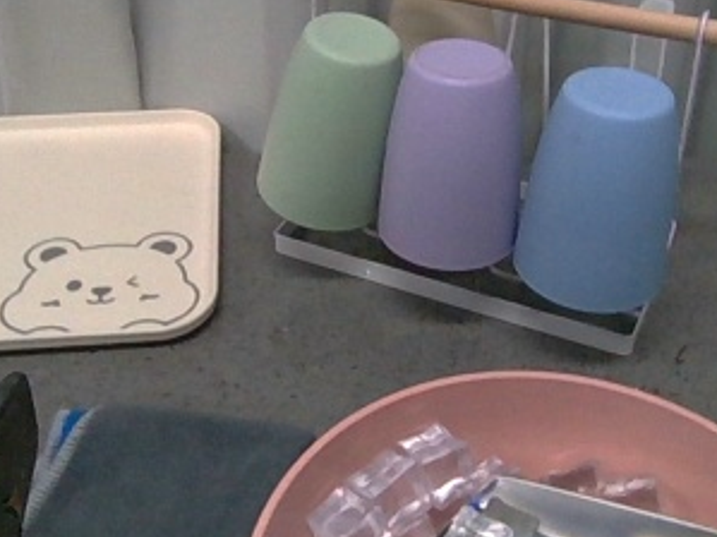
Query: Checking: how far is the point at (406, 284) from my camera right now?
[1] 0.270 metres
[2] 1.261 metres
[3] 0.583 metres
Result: [3]
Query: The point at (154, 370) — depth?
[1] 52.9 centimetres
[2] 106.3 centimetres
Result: [1]
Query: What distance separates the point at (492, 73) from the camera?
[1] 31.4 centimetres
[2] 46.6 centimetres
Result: [2]
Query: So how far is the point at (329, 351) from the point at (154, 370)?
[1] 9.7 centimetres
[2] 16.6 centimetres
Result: [1]
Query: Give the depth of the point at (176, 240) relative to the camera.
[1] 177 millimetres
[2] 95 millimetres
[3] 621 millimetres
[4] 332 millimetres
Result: [3]
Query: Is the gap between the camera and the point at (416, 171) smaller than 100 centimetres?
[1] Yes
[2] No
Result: [1]
